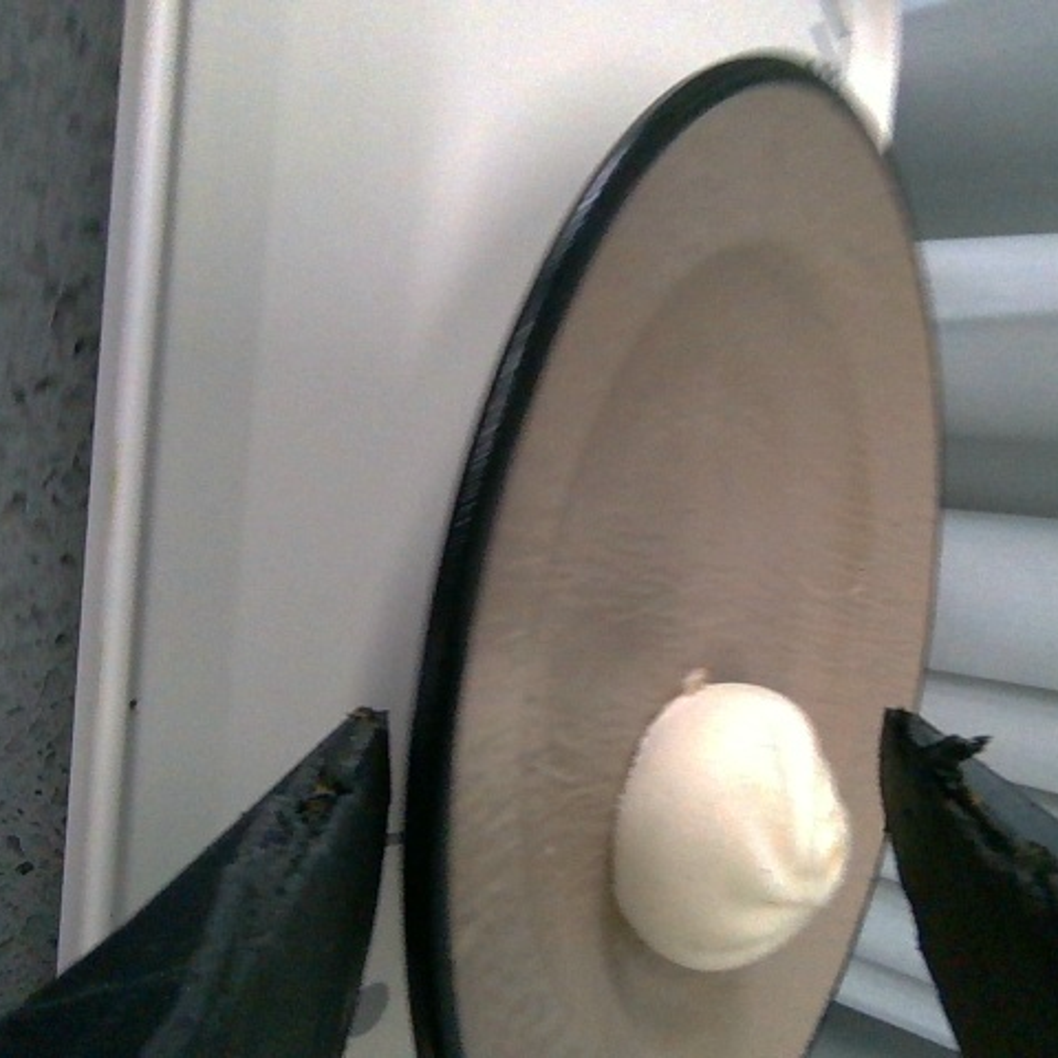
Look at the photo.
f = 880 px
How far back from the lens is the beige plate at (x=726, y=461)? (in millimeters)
about 193 mm
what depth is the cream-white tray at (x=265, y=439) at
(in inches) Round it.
about 5 in
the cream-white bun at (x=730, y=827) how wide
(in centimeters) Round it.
about 5 cm
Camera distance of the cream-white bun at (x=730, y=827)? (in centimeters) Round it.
about 16 cm
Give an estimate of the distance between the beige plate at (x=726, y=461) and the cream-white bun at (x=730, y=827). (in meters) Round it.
about 0.08 m
